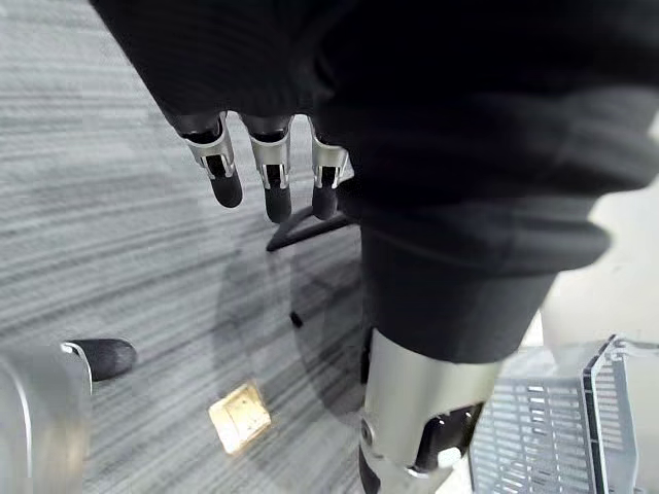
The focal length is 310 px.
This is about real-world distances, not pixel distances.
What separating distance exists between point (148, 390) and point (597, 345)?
2.449 feet

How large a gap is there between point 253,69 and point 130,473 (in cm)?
69.0

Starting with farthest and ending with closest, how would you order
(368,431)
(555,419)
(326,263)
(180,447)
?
(326,263)
(180,447)
(555,419)
(368,431)

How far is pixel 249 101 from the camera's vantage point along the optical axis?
0.077 m

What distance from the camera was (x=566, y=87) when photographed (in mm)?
48

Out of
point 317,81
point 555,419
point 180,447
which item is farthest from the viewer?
point 180,447

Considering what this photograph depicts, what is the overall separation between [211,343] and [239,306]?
93mm

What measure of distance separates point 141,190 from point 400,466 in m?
0.679

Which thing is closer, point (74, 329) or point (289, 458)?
point (74, 329)

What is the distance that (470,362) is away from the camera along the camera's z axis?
0.207ft

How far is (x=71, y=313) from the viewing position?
50.8cm

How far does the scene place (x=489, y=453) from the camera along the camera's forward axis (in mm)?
528

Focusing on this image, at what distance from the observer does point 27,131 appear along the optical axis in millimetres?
511

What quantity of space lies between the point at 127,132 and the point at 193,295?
0.338m

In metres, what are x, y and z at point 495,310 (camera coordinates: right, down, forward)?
(0.029, 0.010, 0.057)

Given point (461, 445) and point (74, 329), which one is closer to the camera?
point (461, 445)

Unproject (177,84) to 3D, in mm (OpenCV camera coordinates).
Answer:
(-38, -41, 75)

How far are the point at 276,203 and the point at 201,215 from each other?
54.4cm

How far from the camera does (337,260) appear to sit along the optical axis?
90.0cm

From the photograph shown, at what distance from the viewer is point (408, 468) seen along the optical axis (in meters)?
0.073

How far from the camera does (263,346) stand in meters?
0.712

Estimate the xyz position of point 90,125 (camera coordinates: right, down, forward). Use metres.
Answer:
(-0.445, -0.239, 0.569)

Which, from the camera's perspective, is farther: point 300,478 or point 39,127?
point 300,478
